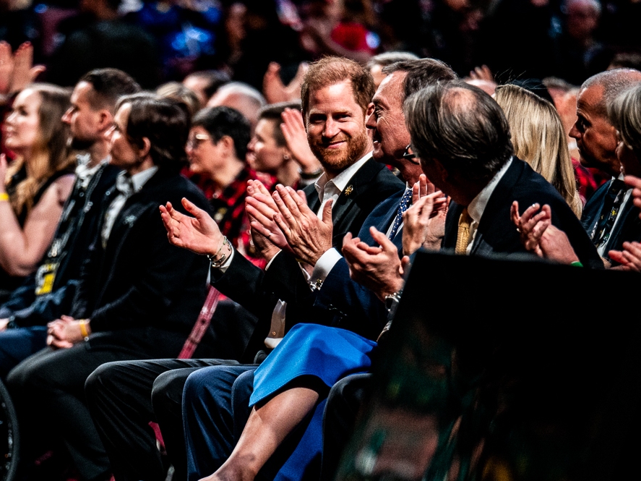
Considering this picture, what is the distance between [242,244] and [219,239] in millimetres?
2903

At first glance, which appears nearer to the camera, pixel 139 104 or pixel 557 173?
pixel 557 173

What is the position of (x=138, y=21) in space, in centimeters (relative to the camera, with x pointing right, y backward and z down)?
(-161, -1653, -194)

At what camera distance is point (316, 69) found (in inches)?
270

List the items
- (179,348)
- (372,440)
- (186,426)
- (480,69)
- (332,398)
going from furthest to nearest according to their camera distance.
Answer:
1. (480,69)
2. (179,348)
3. (186,426)
4. (332,398)
5. (372,440)

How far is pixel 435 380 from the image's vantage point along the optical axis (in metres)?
4.24

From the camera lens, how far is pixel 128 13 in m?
16.5

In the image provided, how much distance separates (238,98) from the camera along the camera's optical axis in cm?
1231

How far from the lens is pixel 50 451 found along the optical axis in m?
8.90

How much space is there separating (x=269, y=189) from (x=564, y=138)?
327 centimetres

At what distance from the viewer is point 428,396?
13.9 ft

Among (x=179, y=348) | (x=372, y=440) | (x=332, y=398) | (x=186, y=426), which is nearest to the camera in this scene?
(x=372, y=440)

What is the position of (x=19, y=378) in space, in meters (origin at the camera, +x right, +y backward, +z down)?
(-1.27, -7.91, 0.58)

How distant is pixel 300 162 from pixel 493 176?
3.50m

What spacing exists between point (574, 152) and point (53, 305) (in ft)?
8.60

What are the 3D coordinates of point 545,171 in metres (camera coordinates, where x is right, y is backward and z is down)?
(0.75, -6.26, -0.23)

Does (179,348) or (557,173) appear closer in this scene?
(557,173)

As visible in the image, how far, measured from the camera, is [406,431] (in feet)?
14.0

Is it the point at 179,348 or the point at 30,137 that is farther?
the point at 30,137

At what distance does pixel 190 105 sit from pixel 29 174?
1.82 meters

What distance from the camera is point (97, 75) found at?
32.9 feet

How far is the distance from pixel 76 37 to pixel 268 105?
418cm

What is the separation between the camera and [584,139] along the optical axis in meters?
6.77
